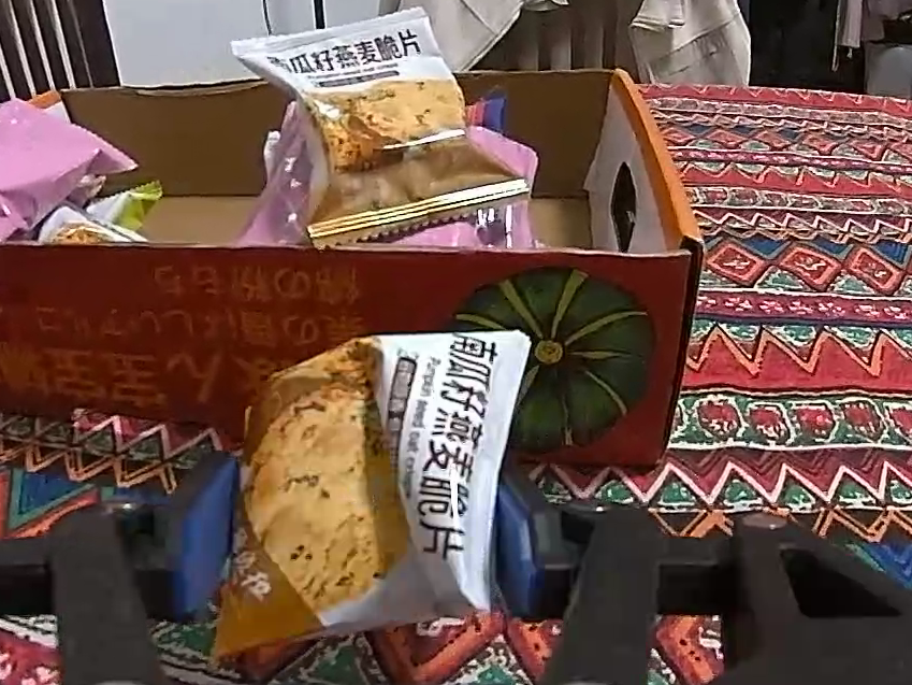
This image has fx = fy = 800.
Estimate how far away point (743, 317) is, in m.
0.287
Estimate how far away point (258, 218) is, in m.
0.222
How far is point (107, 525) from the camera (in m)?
0.088
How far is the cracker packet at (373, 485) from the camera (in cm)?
12.8
